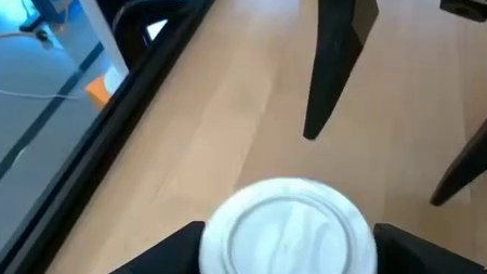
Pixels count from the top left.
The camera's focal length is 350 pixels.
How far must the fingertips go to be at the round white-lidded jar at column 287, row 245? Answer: 22mm away.
